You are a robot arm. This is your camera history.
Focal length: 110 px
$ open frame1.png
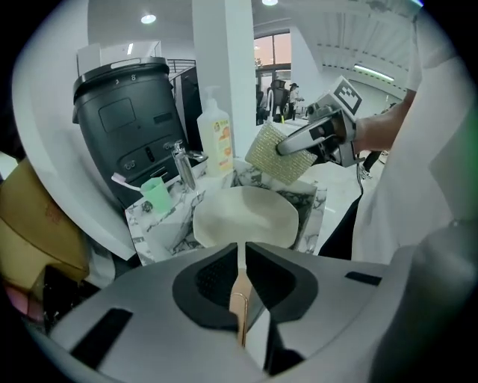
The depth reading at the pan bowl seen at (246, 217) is forty-three centimetres.
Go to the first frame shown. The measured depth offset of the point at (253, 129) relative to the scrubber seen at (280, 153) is forty-five centimetres.
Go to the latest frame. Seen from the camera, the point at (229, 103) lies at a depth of forty-five centimetres.
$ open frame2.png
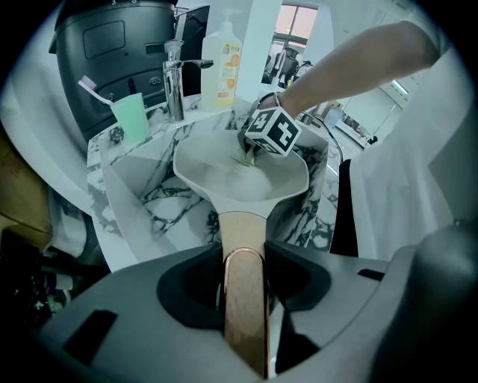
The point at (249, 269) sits eight centimetres from the camera.
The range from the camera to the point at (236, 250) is nine centimetres.
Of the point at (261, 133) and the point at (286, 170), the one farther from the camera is the point at (286, 170).
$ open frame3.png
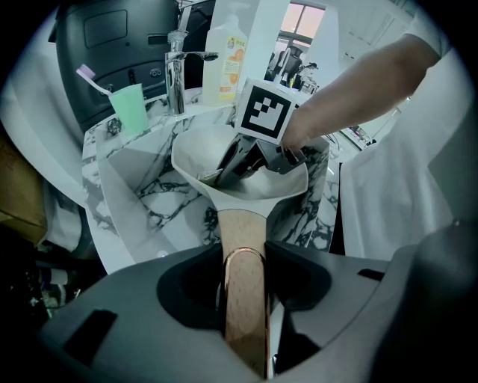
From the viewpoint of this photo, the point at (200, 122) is twenty-eight centimetres away.
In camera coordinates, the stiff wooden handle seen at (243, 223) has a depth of eleven centimetres.
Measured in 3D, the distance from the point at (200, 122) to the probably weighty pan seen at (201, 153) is nine centimetres.
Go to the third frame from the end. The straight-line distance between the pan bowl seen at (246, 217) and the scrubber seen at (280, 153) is thirty centimetres.
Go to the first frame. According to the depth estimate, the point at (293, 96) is three hundred four centimetres from the camera.
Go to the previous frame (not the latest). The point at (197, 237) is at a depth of twenty-three centimetres.
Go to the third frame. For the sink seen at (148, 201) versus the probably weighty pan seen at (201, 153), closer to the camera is the sink.
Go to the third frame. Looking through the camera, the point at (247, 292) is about six centimetres away.
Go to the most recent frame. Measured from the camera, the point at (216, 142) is thirty-three centimetres away.
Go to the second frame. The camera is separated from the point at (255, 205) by fourteen centimetres.
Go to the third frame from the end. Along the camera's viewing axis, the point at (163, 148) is fifty-six centimetres out.
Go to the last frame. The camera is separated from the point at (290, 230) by fifteen centimetres.
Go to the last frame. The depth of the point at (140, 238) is nineteen centimetres.
